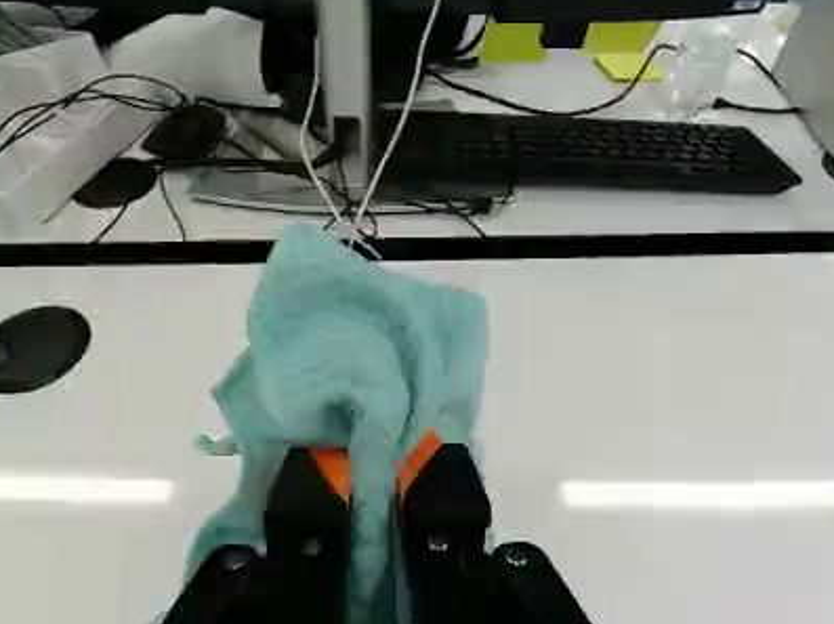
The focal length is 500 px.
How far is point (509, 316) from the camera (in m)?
0.429
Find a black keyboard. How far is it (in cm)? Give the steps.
Location: (450, 148)
Opposite edges: (398, 147), (780, 159)
Apparent size = sqrt((780 - 398)^2 + (159 - 147)^2) = 382 px
Real size: about 40.8 cm
Distance = focal length * real size / apparent size = 500 * 40.8 / 382 = 53.4 cm
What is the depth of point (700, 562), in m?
0.310
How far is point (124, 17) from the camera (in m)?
0.587
